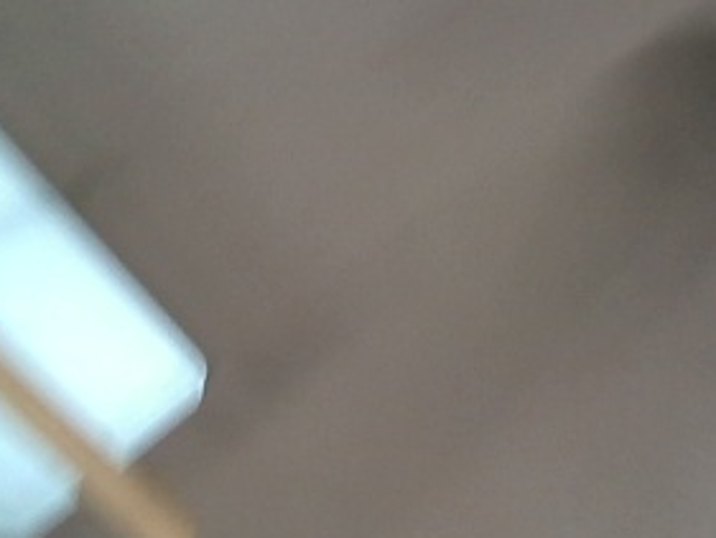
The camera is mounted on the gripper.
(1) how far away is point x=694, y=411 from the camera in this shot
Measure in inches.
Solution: 20.7 inches.
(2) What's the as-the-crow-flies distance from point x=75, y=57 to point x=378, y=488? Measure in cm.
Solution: 23.7 centimeters.
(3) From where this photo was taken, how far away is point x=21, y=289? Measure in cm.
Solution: 40.0 centimeters.
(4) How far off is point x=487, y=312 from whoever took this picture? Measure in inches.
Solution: 18.5 inches.
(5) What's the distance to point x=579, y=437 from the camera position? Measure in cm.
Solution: 50.7 centimeters.
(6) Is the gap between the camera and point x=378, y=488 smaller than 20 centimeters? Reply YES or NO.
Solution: NO.
